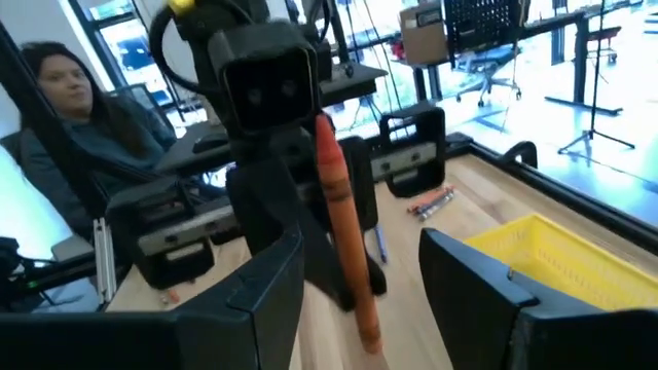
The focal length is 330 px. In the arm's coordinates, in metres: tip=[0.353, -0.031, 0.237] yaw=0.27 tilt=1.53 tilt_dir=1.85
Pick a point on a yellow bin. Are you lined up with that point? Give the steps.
Yellow bin: pixel (560, 257)
Going straight down, the gripper lands: below the image
Error right in the image ≈ 0.191 m
Error up in the image ≈ 0.211 m
Image right, in the arm's axes = (cos(yaw), sin(yaw)) = (cos(0.27), sin(0.27)) = (0.964, 0.267)
Image up, in the arm's axes = (-sin(yaw), cos(yaw)) = (-0.267, 0.964)
Move = error right × image right + error up × image up = 0.191 × (0.964, 0.267) + 0.211 × (-0.267, 0.964) = (0.128, 0.254) m
New position = tip + move = (0.353, -0.031) + (0.128, 0.254) = (0.481, 0.223) m
Length of the move = √(0.128² + 0.254²) = 0.284 m
Lined up (within 0.02 m)? 0.284 ≥ 0.02, so no
